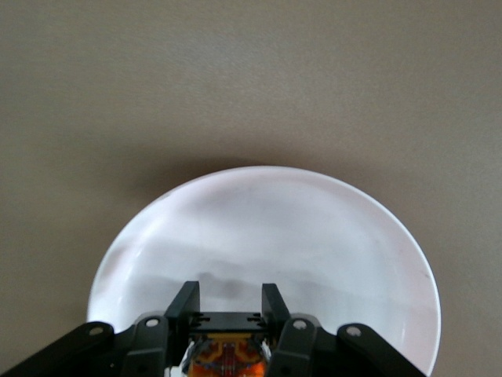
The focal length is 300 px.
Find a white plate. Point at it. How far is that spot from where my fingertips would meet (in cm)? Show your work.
Where the fingertips would meet: at (232, 300), depth: about 16.4 cm
White plate: at (236, 229), depth: about 16.1 cm
Forward = object depth - fingertip depth = 16.1 - 16.4 = -0.3 cm
Right of the fingertips: about 0.2 cm
Down from the fingertips: about -3.9 cm
Distance = sqrt(forward^2 + right^2 + down^2) = sqrt((-0.3)^2 + 0.2^2 + (-3.9)^2) = 3.9 cm
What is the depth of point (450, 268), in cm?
16.8
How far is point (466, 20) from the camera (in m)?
0.14
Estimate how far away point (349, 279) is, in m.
0.17
